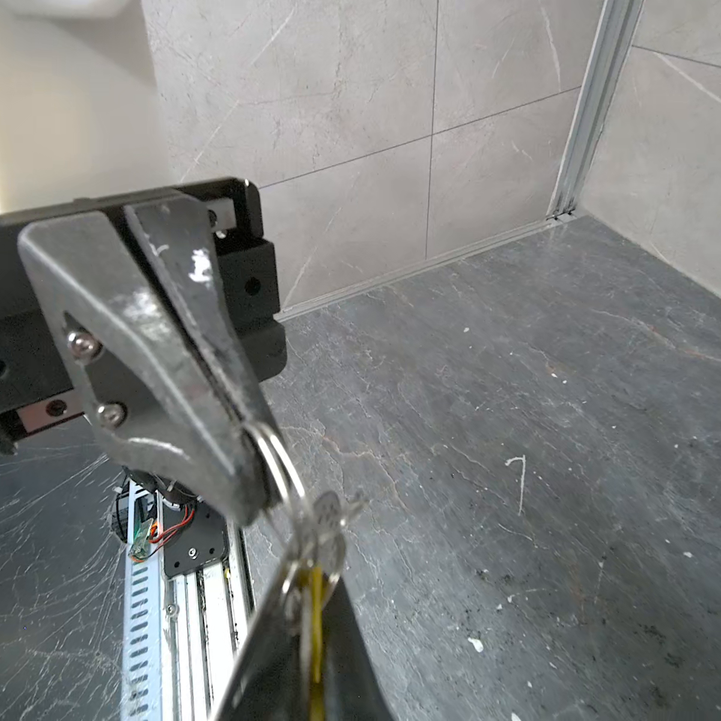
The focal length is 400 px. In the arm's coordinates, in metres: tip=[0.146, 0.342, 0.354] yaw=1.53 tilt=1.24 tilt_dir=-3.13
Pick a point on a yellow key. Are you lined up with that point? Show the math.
Yellow key: pixel (316, 649)
Going straight down, the gripper lands: below the image
Offset right in the image ≈ 0.005 m
Offset up in the image ≈ -0.015 m (as if seen from straight overhead; perspective puts the point's pixel above the landing spot)
Image right, in the arm's axes = (cos(yaw), sin(yaw)) = (cos(1.53), sin(1.53)) = (0.041, 0.999)
Image up, in the arm's axes = (-sin(yaw), cos(yaw)) = (-0.999, 0.041)
Move = offset right · image right + offset up · image up = 0.005 · (0.041, 0.999) + (-0.015) · (-0.999, 0.041) = (0.015, 0.004) m
Target = tip + move = (0.146, 0.342) + (0.015, 0.004) = (0.161, 0.346) m
Length of the move = √(0.015² + 0.004²) = 0.016 m
Lined up (within 0.02 m)? 0.016 < 0.02, so yes
